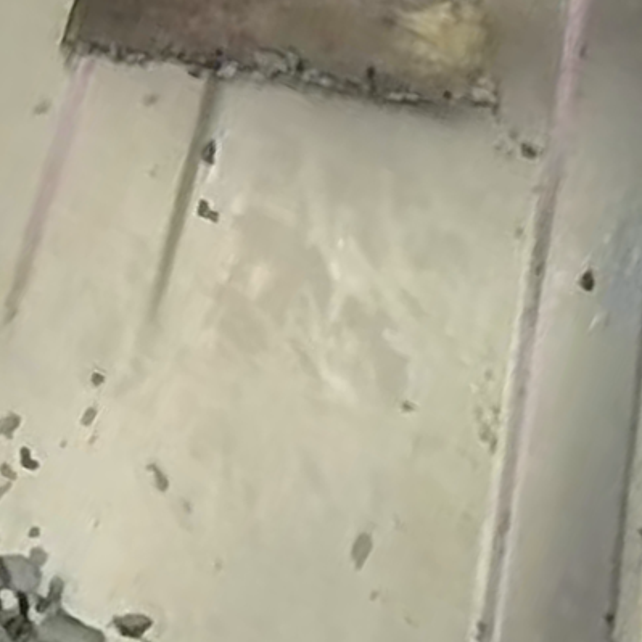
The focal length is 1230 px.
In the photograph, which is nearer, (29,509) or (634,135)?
(29,509)

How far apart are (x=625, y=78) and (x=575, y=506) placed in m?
0.143

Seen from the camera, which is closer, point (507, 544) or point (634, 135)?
point (507, 544)

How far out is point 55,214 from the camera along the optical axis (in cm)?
38.6

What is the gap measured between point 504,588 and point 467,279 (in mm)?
93

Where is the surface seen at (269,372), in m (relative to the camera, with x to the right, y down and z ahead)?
(-0.016, 0.016, 0.379)

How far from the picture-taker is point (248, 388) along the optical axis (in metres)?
0.378

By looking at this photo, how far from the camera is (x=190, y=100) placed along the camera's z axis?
39.7 centimetres

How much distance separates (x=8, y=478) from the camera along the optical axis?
37.1cm

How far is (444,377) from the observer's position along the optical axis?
0.382 metres

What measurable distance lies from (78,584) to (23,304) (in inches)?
3.38

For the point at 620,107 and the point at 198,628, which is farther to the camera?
the point at 620,107

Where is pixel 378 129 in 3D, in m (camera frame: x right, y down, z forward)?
(0.019, -0.063, 0.400)

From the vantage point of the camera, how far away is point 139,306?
0.381 meters

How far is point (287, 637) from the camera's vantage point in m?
0.363

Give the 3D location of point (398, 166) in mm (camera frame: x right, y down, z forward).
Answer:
(25, -50, 398)

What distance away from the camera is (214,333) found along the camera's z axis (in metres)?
0.381

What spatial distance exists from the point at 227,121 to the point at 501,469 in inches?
5.49

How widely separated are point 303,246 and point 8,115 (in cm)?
10.7

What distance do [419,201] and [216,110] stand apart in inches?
2.86

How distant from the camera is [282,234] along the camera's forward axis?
0.390m
